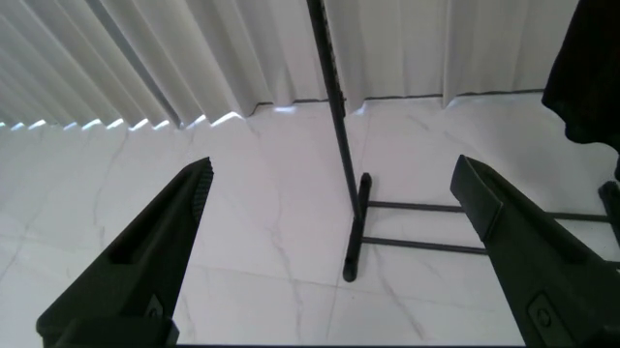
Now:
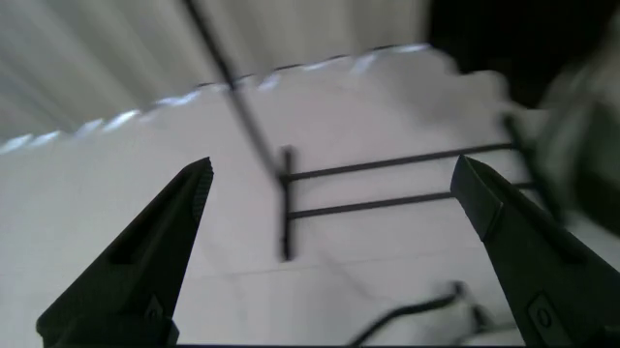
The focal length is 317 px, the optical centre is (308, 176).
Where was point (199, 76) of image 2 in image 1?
[297, 93]
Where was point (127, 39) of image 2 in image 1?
[247, 53]
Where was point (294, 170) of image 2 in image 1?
[369, 197]
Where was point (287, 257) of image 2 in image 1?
[351, 278]
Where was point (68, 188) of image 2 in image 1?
[172, 170]
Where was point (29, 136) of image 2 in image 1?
[150, 120]
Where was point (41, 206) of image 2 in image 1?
[149, 180]
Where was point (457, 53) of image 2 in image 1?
[568, 118]
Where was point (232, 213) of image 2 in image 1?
[306, 224]
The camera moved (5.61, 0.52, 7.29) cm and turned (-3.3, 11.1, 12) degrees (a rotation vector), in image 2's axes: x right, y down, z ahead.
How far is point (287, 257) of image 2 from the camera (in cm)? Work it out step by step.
In image 1: (351, 278)
Lens distortion: small
Corrected for the turn = (351, 278) rotated by (3.3, -11.1, -12) degrees = (307, 253)
Parallax in x = 307 − 287 = 20 px
Pixels from centre = 307 − 308 = -1 px
Depth = (focal length × move right − pixels from centre × move ahead) ÷ parallax = (317 × 5.61 − (-1) × 7.29) ÷ 20 = (1778.37 − (-7.29)) ÷ 20 = 1785.66 ÷ 20 = 89.3 cm
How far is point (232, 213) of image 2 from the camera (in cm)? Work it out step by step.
In image 1: (306, 224)
Lens distortion: small
Corrected for the turn = (306, 224) rotated by (3.3, -11.1, -12) degrees = (253, 212)
Parallax in x = 253 − 232 = 21 px
Pixels from centre = 253 − 308 = -55 px
Depth = (focal length × move right − pixels from centre × move ahead) ÷ parallax = (317 × 5.61 − (-55) × 7.29) ÷ 21 = (1778.37 − (-400.95)) ÷ 21 = 2179.32 ÷ 21 = 103.8 cm
